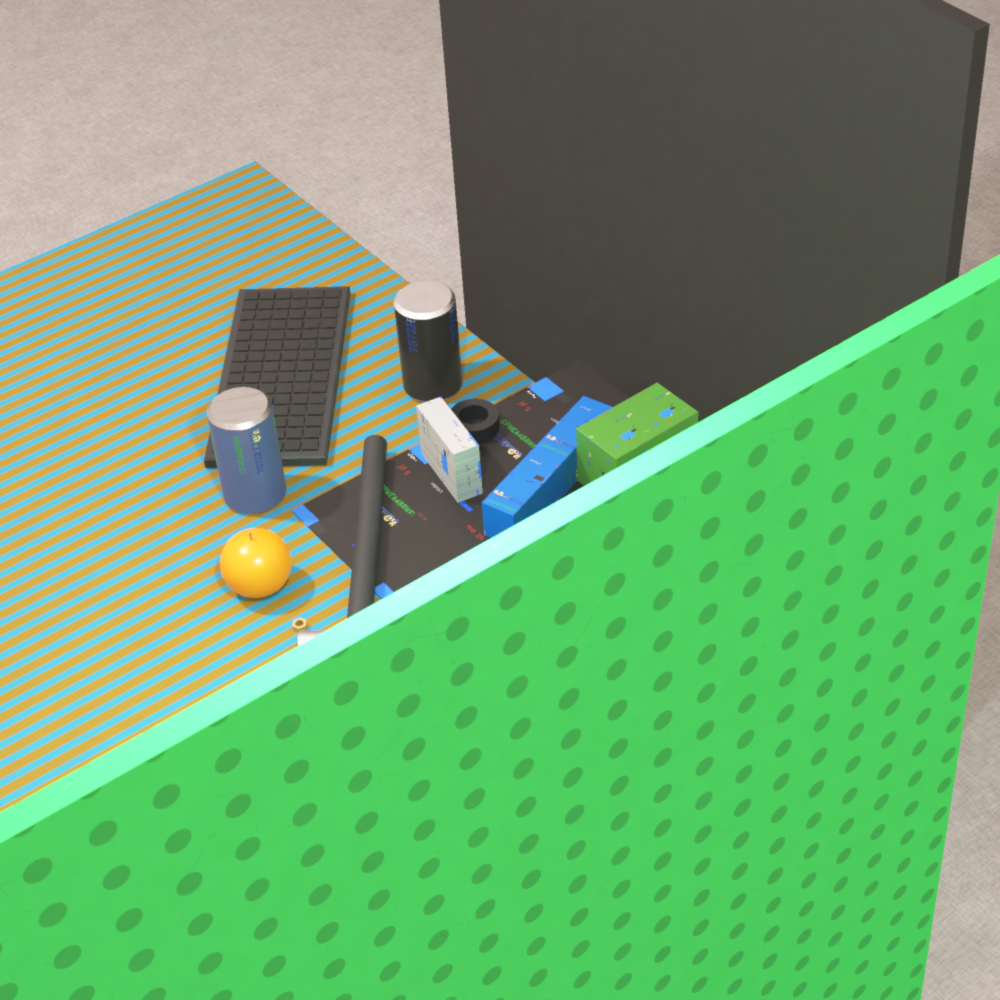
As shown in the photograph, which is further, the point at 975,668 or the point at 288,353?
the point at 975,668

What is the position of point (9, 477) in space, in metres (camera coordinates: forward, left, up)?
(2.139, 0.523, 0.024)

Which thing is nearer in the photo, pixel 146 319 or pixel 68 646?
pixel 68 646

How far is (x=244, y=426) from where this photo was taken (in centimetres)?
199.4

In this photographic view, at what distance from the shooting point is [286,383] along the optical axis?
2.20 m

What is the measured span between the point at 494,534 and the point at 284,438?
273 mm

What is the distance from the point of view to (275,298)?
7.627 feet

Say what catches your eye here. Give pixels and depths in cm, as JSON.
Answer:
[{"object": "box", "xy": [540, 473], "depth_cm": 202.6}]

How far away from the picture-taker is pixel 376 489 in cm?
205.8

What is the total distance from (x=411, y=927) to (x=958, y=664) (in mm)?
591

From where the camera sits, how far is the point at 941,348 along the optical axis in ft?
4.84

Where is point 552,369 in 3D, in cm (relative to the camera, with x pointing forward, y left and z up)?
(283.1, -7.4, 18.4)

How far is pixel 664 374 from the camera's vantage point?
258.7 cm

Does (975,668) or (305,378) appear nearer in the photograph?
(305,378)

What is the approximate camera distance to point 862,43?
1992 mm

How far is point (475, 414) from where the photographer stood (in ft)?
7.10

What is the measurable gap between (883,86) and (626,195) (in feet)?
1.73

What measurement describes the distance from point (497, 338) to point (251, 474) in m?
0.95
